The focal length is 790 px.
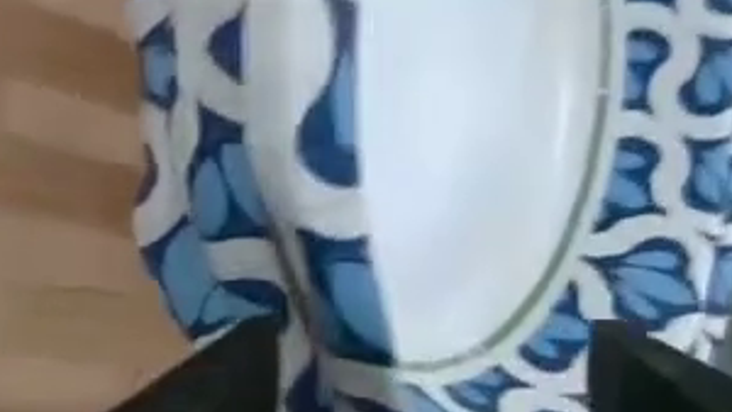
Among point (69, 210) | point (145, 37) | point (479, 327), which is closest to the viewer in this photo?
point (145, 37)

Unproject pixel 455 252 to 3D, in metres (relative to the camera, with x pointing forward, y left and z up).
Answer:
(0.210, -0.023, -0.012)

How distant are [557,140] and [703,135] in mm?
43

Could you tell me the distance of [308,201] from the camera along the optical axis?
0.11m

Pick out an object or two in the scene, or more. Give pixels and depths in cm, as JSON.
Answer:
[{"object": "wide blue-and-white bowl", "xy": [425, 91], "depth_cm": 20.6}]

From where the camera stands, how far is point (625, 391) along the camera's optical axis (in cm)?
9.2

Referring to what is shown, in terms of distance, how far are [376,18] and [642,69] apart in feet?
0.29

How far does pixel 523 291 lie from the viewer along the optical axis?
0.22 meters

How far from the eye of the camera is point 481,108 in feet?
0.72

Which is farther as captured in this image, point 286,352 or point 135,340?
point 135,340

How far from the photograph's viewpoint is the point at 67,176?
16.1cm

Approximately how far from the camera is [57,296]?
15.9 centimetres

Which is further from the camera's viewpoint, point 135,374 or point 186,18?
point 135,374

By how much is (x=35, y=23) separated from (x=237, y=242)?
74 mm

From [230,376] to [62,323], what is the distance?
0.287 feet

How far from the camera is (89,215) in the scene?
164 mm

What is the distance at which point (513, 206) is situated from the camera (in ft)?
0.74

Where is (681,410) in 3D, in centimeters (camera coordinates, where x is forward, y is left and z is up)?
(7.9, -3.2, -2.1)
